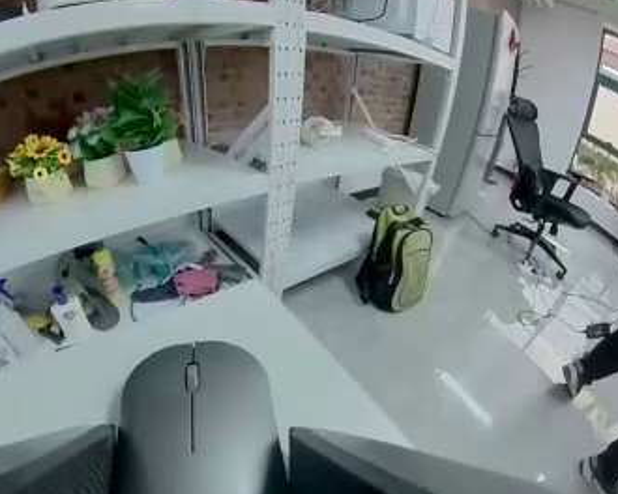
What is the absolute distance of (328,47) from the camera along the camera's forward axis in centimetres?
142.9

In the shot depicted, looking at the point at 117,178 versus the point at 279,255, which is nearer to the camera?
the point at 117,178

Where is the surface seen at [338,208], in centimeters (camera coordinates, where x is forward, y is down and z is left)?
(167.9, -21.6, -16.7)

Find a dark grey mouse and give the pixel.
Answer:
[193, 493]

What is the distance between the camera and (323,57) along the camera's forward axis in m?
1.515

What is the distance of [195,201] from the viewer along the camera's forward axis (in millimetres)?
673

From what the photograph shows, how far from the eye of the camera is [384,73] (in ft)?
6.309

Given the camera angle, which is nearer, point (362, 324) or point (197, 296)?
point (197, 296)

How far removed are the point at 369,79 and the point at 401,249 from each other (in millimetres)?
1250

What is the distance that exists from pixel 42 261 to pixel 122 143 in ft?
2.756

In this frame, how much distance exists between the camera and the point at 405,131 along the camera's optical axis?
2.392 m

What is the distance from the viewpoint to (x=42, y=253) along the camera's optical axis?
1.446 feet

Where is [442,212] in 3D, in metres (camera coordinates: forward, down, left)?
(2.299, -0.278, -1.045)

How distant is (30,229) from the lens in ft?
1.468

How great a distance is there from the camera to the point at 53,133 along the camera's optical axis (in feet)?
2.508

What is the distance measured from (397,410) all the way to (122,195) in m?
1.121

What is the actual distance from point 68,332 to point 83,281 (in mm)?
269

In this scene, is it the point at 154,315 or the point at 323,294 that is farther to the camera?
the point at 323,294
